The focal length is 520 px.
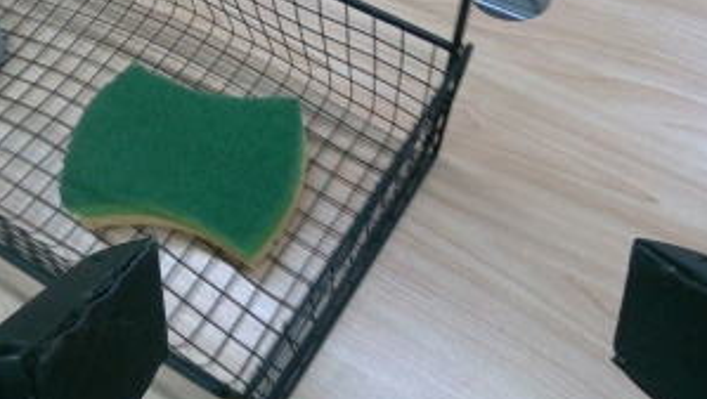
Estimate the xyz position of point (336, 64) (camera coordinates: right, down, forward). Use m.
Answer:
(-0.009, -0.071, 0.277)

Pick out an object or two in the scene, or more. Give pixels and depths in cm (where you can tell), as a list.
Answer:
- black wire basket (367,220)
- green sponge (183,161): 21.9 cm

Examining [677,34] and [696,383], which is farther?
[677,34]

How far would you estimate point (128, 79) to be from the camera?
0.237 meters

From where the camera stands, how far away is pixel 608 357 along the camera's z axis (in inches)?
8.30

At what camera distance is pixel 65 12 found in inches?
11.61

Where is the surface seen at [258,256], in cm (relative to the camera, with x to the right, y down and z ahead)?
(-4.0, 2.4, 21.6)

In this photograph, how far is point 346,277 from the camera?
21.7 centimetres

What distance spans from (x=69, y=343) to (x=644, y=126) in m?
0.278

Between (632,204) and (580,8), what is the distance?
0.126 m

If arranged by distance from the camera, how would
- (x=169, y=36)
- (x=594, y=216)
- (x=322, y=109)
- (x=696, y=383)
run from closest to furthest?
(x=696, y=383)
(x=594, y=216)
(x=322, y=109)
(x=169, y=36)

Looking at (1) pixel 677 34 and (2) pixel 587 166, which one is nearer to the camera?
(2) pixel 587 166

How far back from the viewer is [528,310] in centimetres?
22.0

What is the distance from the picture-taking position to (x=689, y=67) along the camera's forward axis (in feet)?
0.926

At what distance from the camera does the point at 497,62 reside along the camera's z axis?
28.3 centimetres

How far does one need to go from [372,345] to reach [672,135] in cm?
18.6

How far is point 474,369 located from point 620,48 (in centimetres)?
19.8

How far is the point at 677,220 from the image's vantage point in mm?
240
